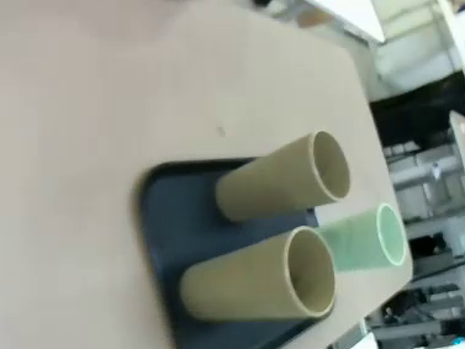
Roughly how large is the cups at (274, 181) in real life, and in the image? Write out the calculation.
Real size: about 17.1 cm
Edge pixels: (216, 198), (347, 161)
Size in the image = sqrt((347 - 216)^2 + (198 - 161)^2) = 136 px
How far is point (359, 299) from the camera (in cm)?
82.7
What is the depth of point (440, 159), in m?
2.22
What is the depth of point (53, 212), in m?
0.38
